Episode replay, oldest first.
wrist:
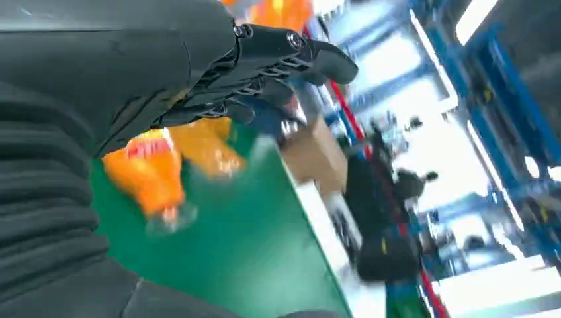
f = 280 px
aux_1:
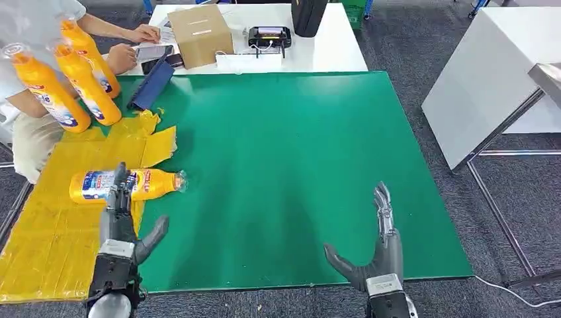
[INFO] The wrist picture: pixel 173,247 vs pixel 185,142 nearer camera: pixel 173,247
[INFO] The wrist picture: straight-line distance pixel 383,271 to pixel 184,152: 79 cm
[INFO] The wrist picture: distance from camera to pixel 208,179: 49 cm
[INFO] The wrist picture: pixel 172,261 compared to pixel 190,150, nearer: pixel 172,261
